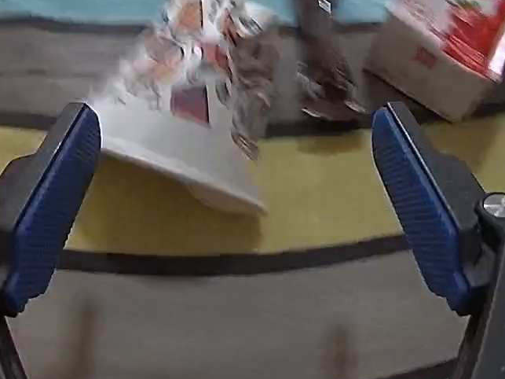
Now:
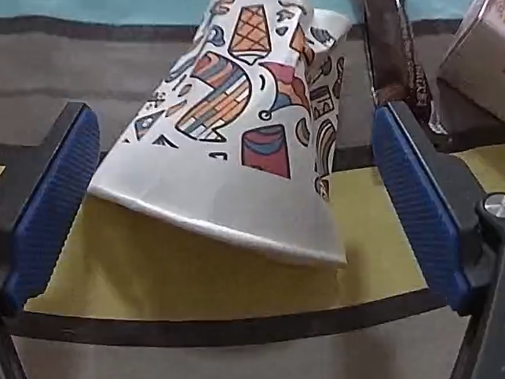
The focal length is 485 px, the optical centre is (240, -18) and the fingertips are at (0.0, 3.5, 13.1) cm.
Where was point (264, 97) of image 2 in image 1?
[193, 67]
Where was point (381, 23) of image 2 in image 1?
[308, 20]
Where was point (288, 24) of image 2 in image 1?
[218, 12]
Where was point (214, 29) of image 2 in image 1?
[162, 19]
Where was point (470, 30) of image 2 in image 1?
[385, 24]
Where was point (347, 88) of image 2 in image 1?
[280, 74]
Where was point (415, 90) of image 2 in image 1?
[334, 74]
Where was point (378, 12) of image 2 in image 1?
[307, 11]
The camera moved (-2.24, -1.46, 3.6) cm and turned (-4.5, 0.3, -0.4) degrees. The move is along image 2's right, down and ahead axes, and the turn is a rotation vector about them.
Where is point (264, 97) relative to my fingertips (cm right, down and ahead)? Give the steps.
In image 1: (193, 67)
Lens distortion: small
Without the rotation = (193, 67) rotated by (4.5, -0.3, 0.4) degrees = (190, 28)
Shift in x = 190 - 264 = -74 px
Pixels from centre = 190 - 240 = -50 px
Depth = (focal length * move right - pixels from centre * move ahead) / shift = (485 * (-2.24) - (-50) * 3.6) / (-74) = (-1086.4 - (-180)) / (-74) = -906.4 / (-74) = 12.2 cm
Right of the camera = (x - centre x) * depth / focal length = (264 - 240) * 12.2 / 485 = 0.6 cm
Down from the camera = (y - centre y) * depth / focal length = (97 - (-18)) * 12.2 / 485 = 2.9 cm
From the fingertips = (right, down, depth) - fingertips = (0.6, 2.9, 12.2) - (0.0, 3.5, 13.1) = (0.6, -0.6, -0.9) cm
Between the fingers? yes
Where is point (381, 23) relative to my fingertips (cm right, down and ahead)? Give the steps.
In image 1: (308, 20)
Lens distortion: small
Without the rotation = (308, 20) rotated by (4.5, -0.3, 0.4) degrees = (305, -18)
Shift in x = 305 - 381 = -76 px
Pixels from centre = 305 - 240 = 65 px
Depth = (focal length * move right - pixels from centre * move ahead) / shift = (485 * (-2.24) - 65 * 3.6) / (-76) = (-1086.4 - 234) / (-76) = -1320.4 / (-76) = 17.4 cm
Right of the camera = (x - centre x) * depth / focal length = (381 - 240) * 17.4 / 485 = 5.1 cm
Down from the camera = (y - centre y) * depth / focal length = (23 - (-18)) * 17.4 / 485 = 1.5 cm
From the fingertips = (right, down, depth) - fingertips = (5.1, 1.5, 17.4) - (0.0, 3.5, 13.1) = (5.1, -2.0, 4.3) cm
Between the fingers? no
